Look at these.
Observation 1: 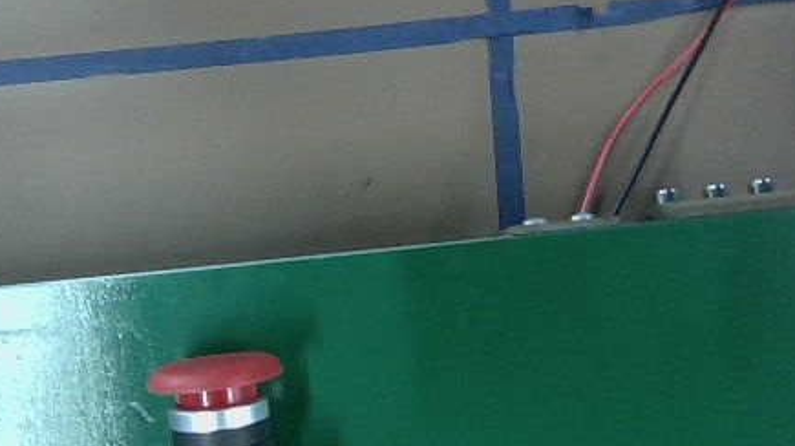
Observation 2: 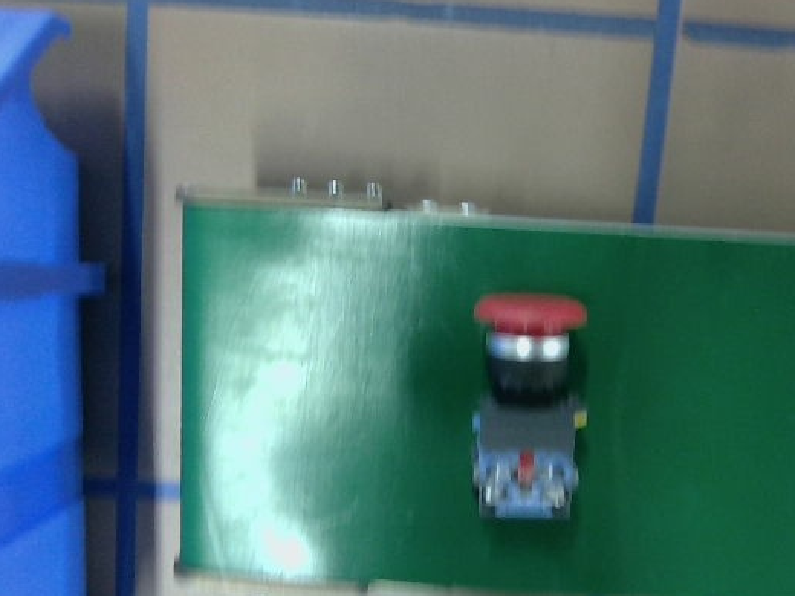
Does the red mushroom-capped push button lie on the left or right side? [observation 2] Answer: Right.
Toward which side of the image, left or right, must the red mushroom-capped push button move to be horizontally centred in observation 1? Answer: Right.
